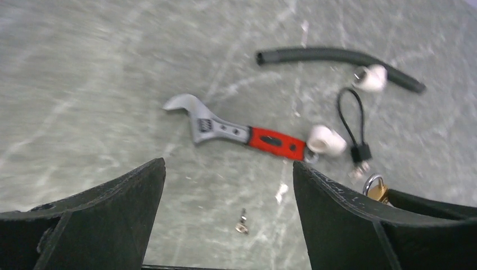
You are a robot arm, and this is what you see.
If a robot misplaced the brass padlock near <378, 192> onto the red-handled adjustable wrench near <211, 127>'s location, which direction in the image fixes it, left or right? right
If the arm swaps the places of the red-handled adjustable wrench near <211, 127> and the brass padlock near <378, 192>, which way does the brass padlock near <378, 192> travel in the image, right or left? left
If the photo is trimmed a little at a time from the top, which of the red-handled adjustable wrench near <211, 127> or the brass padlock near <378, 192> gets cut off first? the red-handled adjustable wrench
